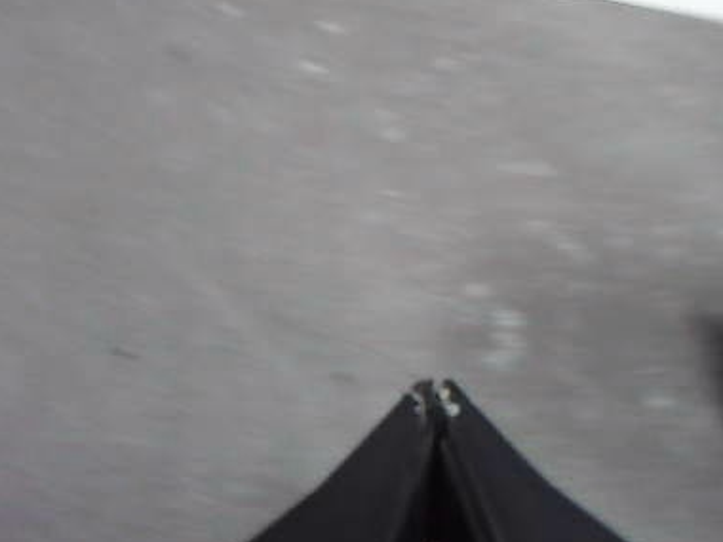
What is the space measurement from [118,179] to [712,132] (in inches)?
16.53

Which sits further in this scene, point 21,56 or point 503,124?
point 503,124

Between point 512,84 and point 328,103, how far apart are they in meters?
0.158

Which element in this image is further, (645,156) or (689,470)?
(645,156)

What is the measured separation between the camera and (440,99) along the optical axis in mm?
530

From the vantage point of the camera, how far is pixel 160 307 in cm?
32.0

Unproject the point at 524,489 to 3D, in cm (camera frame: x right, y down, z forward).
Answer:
(1.8, 2.4, 9.5)

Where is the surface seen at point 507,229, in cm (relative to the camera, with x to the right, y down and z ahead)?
(7.2, -2.1, 42.2)

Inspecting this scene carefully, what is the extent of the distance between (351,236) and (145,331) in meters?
0.110

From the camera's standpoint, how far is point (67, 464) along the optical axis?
259mm

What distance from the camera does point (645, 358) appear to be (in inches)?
14.27

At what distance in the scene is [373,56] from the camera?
0.561m

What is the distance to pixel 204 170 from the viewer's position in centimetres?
40.0

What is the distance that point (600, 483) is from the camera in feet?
0.967

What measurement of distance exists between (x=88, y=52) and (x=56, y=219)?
0.155 metres

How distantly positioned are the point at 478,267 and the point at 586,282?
5.5 cm

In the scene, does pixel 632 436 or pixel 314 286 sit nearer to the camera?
pixel 632 436

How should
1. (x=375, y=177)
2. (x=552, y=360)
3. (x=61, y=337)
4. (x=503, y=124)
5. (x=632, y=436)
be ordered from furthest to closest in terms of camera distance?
(x=503, y=124), (x=375, y=177), (x=552, y=360), (x=632, y=436), (x=61, y=337)

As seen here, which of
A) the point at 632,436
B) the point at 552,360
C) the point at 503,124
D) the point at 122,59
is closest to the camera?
the point at 632,436

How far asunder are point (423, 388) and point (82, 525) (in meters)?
0.151

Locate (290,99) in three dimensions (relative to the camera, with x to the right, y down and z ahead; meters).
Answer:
(-0.039, -0.095, 0.480)

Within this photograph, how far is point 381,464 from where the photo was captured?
102 mm

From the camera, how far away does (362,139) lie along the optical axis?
1.518 feet
